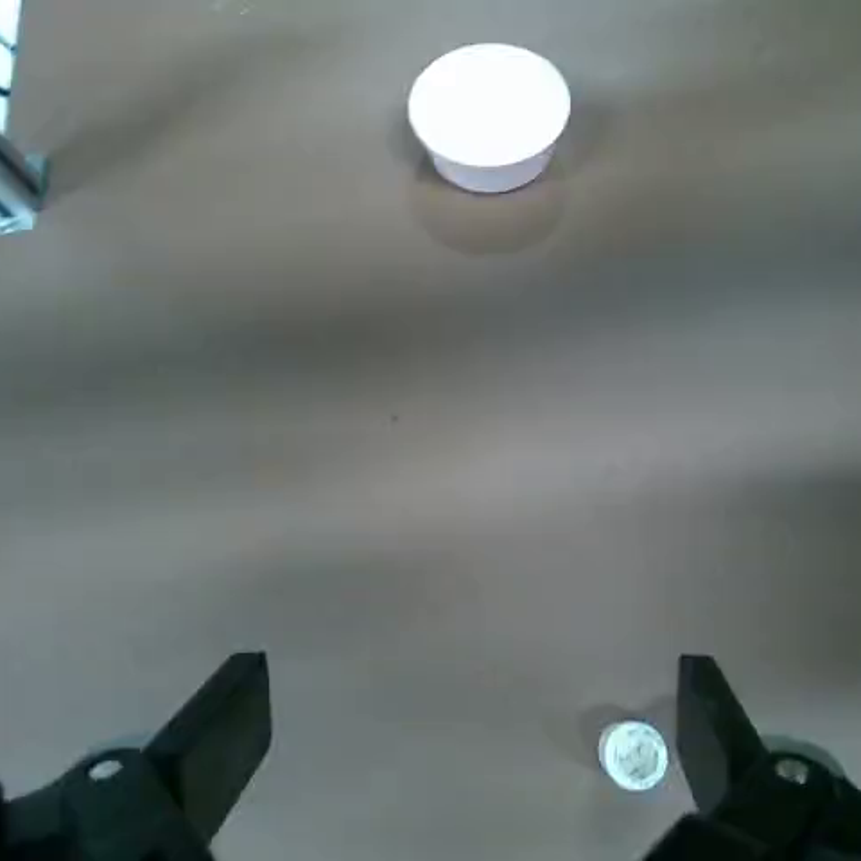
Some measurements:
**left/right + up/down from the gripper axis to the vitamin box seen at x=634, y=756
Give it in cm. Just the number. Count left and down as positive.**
[-6.8, 14.3]

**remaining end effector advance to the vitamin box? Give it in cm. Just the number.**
19.7

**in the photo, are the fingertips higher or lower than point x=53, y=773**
higher

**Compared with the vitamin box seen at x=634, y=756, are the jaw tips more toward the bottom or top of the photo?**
top

